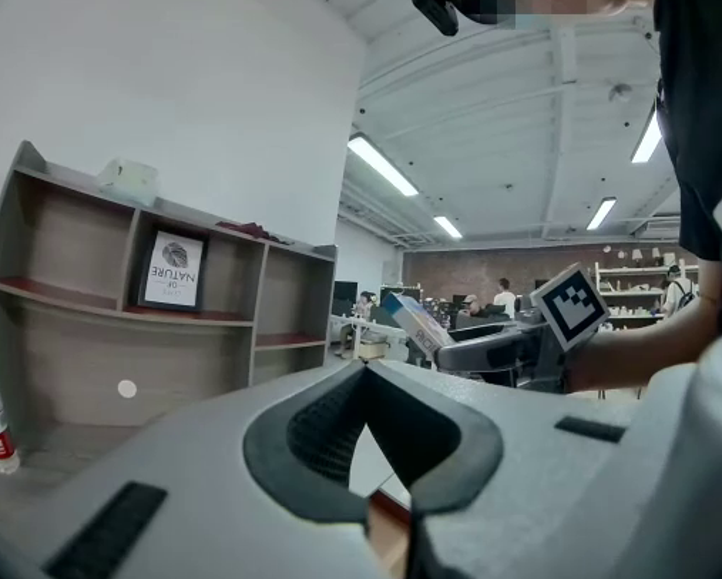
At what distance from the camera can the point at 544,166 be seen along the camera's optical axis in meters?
1.848

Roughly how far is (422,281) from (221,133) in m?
4.598

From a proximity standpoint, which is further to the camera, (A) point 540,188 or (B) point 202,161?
(A) point 540,188

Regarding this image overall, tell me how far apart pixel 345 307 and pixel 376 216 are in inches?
72.71

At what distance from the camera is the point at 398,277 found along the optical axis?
14.779ft

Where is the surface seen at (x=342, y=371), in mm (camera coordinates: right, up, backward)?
(-9, -40, -103)

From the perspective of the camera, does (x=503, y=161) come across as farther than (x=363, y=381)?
Yes

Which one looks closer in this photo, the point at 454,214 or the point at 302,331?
the point at 302,331

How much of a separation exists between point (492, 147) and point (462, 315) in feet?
6.153

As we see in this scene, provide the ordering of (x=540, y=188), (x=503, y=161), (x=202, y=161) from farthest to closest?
(x=540, y=188) > (x=503, y=161) > (x=202, y=161)

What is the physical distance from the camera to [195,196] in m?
0.453

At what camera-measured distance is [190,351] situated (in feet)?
1.588

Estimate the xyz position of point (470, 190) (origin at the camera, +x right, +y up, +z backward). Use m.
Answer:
(1.639, 1.429, -2.750)

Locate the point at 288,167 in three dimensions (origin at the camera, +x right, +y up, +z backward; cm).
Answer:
(-26.1, 42.8, -66.1)

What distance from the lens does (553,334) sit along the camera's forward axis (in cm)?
17.3

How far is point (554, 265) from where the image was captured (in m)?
3.519

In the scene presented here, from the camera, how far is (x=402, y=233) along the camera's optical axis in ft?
13.585

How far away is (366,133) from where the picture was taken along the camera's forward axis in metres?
1.901

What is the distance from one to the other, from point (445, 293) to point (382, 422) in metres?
4.679

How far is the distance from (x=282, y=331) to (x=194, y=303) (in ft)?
1.024

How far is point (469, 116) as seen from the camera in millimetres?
1457

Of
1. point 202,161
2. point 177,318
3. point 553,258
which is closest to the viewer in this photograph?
point 177,318

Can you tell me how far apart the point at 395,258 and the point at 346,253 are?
1214 millimetres
